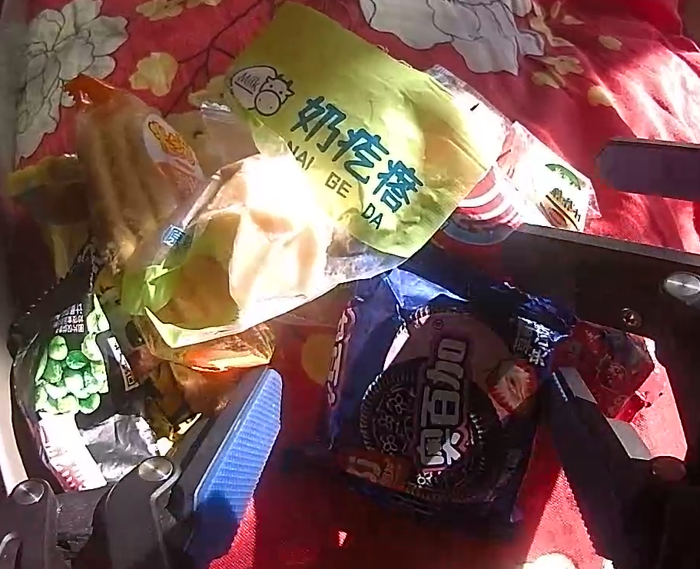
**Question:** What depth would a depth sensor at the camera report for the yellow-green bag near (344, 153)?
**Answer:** approximately 11.1 cm

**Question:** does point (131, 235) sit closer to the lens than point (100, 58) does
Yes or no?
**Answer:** yes

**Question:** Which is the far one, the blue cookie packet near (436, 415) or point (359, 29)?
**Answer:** point (359, 29)

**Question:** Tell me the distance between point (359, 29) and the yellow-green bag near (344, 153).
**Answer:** approximately 11.2 cm

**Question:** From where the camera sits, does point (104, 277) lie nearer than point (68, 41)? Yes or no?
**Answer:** yes

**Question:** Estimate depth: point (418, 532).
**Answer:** approximately 12.1 cm

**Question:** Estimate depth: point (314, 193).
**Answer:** approximately 10.9 cm

